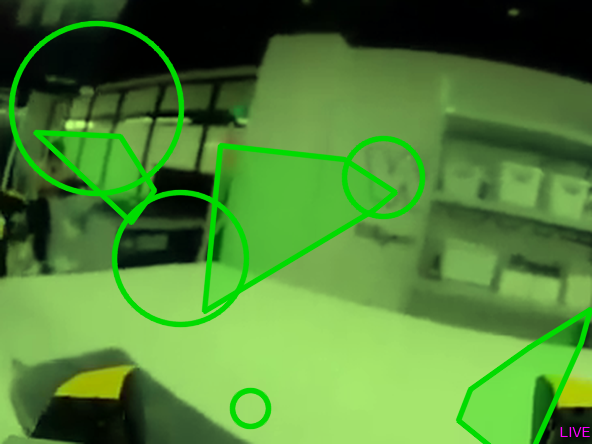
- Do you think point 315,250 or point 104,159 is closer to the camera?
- Point 315,250
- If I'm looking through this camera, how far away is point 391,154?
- 271 centimetres
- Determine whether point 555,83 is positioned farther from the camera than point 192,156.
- No
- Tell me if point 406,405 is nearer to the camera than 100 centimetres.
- Yes
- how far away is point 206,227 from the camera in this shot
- 296 centimetres
